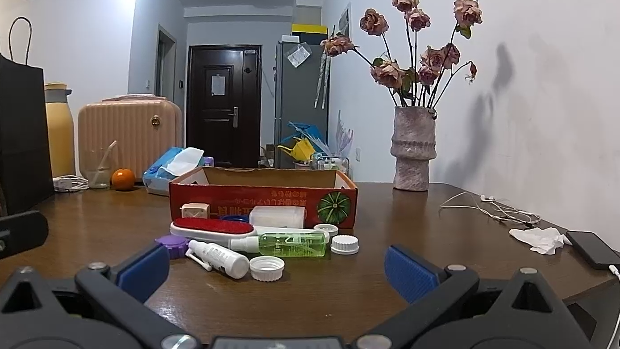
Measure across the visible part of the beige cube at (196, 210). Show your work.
Real size ≈ 4.9 cm
Edge pixels: (180, 210), (209, 210)
Apparent size = 209 − 180 = 29 px
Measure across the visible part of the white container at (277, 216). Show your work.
Real size ≈ 8.4 cm
Edge pixels: (249, 215), (304, 217)
Apparent size = √((304 − 249)² + (217 − 215)²) = 55 px
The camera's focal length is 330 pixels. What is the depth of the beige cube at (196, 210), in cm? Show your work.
Depth = focal length × real size ÷ apparent size = 330 × 4.9 ÷ 29 = 55.8 cm
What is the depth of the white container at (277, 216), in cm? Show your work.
Depth = focal length × real size ÷ apparent size = 330 × 8.4 ÷ 55 = 50.4 cm
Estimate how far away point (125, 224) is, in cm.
54.5
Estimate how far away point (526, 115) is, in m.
0.641
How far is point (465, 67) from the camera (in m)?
0.912
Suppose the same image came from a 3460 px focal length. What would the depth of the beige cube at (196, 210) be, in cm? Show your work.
Depth = focal length × real size ÷ apparent size = 3460 × 4.9 ÷ 29 = 584.6 cm
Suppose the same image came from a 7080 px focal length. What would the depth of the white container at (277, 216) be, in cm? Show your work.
Depth = focal length × real size ÷ apparent size = 7080 × 8.4 ÷ 55 = 1081.3 cm
